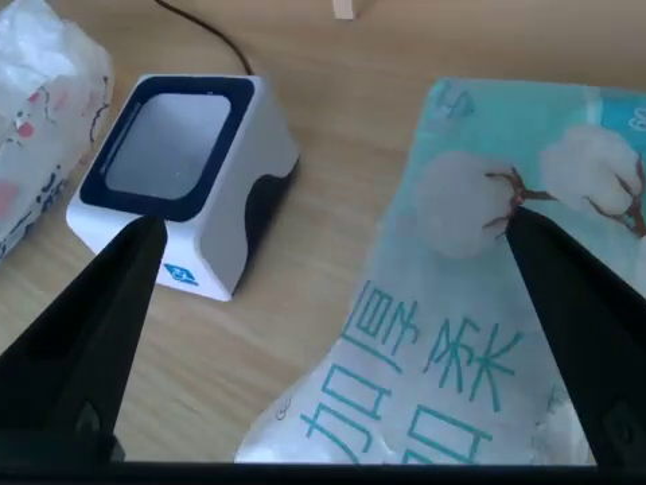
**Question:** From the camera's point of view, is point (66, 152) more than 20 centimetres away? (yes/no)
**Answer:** yes

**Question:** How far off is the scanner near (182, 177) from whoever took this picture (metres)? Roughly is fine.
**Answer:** 0.23 metres

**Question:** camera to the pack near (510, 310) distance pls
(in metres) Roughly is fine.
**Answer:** 0.14 metres

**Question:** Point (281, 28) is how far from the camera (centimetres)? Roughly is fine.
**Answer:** 39 centimetres

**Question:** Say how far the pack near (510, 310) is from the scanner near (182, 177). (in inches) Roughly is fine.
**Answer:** 7 inches

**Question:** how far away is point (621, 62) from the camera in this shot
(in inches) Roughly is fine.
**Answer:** 11 inches

